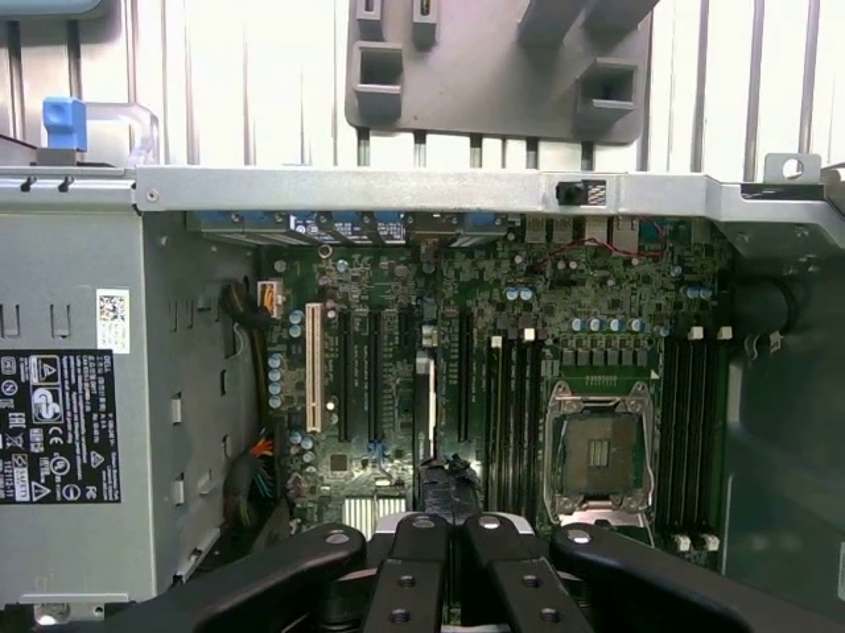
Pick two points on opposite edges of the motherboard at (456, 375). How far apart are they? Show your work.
Actual size ≈ 31.5 cm
Endpoints: (267, 364), (722, 392)
Apparent size = √((722 − 267)² + (392 − 364)²) = 456 px
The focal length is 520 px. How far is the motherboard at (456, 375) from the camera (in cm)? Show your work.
Distance from the camera = focal length × actual size / apparent size = 520 × 31.5 / 456 = 35.9 cm
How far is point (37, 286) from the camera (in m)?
0.204
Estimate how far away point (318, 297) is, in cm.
35.3
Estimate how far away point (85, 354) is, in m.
0.207
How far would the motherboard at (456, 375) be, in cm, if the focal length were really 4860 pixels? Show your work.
Distance from the camera = focal length × actual size / apparent size = 4860 × 31.5 / 456 = 335.7 cm
